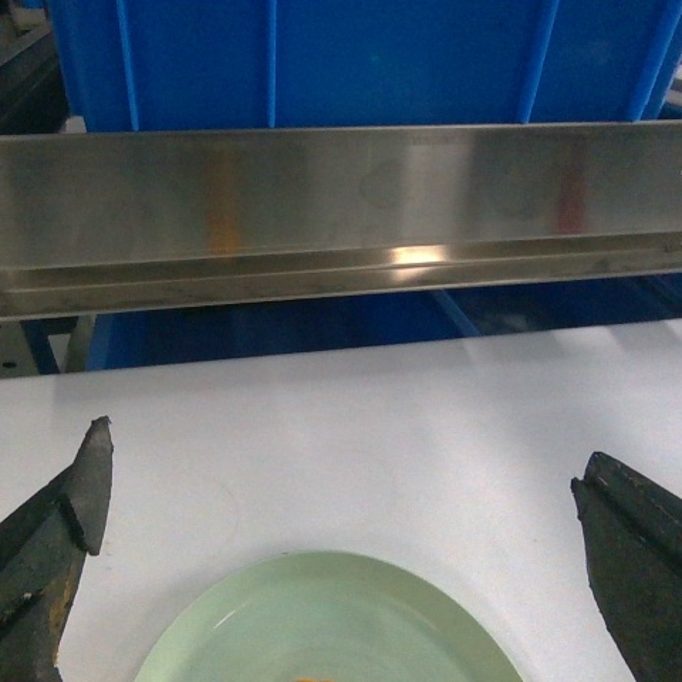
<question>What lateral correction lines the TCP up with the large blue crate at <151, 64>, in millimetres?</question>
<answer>From here, 73 millimetres to the left.</answer>
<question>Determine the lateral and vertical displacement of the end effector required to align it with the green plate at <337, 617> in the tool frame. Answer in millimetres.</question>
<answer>It's 17 millimetres to the right and 192 millimetres down.</answer>
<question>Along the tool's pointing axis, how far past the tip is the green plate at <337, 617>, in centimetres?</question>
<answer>The green plate at <337, 617> is 10.5 centimetres ahead.</answer>
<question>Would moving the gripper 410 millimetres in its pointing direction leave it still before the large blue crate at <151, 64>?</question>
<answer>No</answer>
